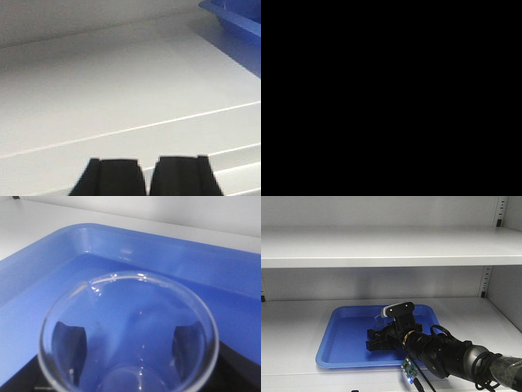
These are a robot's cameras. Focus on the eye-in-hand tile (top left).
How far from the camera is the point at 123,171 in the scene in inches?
4.21

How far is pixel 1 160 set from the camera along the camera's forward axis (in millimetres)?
283

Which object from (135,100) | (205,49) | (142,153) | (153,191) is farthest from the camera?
(205,49)

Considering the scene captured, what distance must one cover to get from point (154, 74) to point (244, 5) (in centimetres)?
18.1

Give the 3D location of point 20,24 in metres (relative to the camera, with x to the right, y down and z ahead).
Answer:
(-0.144, -0.096, 0.604)

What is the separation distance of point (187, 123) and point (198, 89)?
5.6cm

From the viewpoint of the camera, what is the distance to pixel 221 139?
0.852 ft

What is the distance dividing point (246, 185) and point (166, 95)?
125 mm

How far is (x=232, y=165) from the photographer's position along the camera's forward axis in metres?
0.236

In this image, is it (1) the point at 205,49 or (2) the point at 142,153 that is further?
(1) the point at 205,49

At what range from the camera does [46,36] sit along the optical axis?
61.3 cm

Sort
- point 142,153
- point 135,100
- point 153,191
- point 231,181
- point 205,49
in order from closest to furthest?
point 153,191 < point 231,181 < point 142,153 < point 135,100 < point 205,49

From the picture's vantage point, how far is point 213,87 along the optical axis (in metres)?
0.334

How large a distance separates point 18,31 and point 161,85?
311 millimetres

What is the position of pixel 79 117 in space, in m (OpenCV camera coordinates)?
(-0.035, 0.014, 0.327)

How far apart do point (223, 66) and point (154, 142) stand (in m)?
0.127

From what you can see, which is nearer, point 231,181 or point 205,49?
point 231,181

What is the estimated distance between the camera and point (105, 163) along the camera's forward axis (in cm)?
11.0

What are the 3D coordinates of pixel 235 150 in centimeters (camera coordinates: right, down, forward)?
(5.6, 2.8, 24.5)

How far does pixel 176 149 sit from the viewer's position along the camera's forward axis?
0.257 m

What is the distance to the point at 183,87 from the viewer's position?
0.346 meters

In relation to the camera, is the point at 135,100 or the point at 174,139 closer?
the point at 174,139

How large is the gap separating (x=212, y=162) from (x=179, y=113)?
6.7 centimetres
